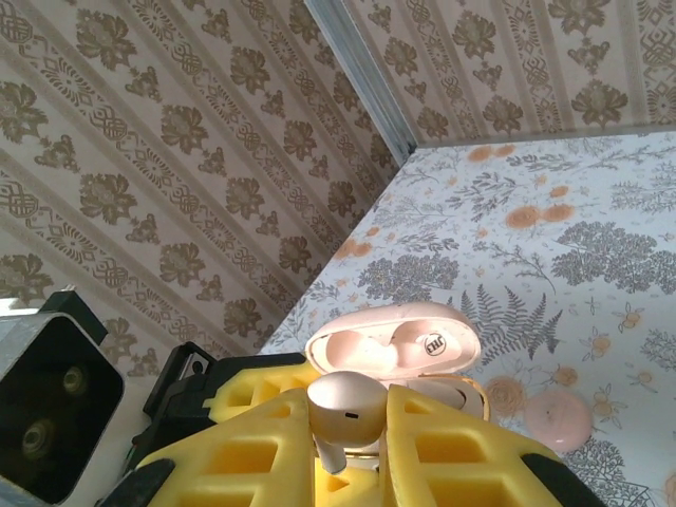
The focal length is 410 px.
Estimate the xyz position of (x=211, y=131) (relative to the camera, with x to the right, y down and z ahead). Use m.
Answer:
(-0.192, -0.181, 0.611)

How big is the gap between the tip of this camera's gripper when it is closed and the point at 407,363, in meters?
0.038

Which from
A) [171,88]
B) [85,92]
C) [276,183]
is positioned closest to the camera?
[85,92]

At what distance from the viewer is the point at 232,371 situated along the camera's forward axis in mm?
156

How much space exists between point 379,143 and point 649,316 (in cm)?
57.4

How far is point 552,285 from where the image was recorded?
432 millimetres

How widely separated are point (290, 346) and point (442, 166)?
0.388 meters

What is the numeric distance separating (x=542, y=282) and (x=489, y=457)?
425 mm

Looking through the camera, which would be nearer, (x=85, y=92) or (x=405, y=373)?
(x=405, y=373)

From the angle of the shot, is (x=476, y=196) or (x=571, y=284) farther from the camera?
(x=476, y=196)

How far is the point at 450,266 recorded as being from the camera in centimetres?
53.2

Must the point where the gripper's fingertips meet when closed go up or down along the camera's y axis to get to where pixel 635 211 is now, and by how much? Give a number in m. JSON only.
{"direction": "up", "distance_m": 0.080}

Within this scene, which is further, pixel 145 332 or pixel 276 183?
pixel 276 183

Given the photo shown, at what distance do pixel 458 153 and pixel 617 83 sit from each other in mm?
238

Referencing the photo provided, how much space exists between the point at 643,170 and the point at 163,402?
21.31 inches

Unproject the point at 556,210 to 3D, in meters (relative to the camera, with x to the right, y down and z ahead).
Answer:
(0.262, -0.052, 0.498)

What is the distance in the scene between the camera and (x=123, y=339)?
57.3 cm

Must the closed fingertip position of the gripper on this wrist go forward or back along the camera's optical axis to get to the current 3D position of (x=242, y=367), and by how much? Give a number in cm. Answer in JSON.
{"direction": "forward", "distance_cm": 6.3}

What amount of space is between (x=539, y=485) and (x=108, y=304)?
0.608 meters

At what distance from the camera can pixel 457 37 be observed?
24.03 inches

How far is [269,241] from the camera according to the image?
0.699m

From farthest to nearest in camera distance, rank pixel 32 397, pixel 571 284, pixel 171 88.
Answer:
pixel 171 88 > pixel 571 284 > pixel 32 397

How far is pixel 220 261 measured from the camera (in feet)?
2.125

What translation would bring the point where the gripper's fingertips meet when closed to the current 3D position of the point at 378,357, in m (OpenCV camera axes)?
(0.010, -0.003, 0.035)

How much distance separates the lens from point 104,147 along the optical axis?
0.527 meters

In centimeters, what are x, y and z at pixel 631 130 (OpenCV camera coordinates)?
(38.0, -16.1, 53.4)

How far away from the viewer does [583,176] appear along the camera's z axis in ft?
1.678
